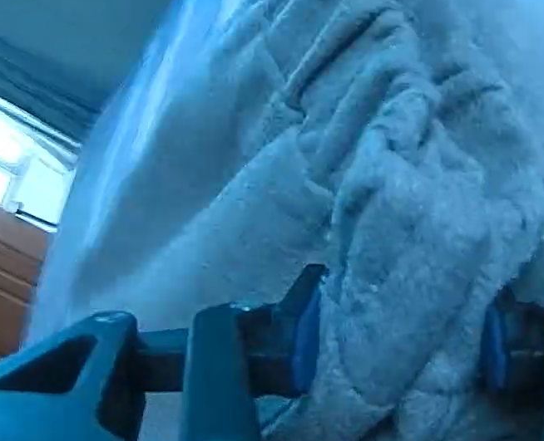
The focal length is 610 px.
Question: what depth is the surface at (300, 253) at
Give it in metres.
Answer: approx. 0.162 m

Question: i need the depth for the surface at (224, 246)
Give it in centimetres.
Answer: approx. 17.7 cm

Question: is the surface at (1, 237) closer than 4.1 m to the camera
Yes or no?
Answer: yes

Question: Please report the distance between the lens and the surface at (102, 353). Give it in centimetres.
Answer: approx. 8.7 cm

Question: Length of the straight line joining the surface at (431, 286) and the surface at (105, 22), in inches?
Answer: approx. 79.1 in

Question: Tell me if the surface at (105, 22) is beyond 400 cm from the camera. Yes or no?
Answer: no

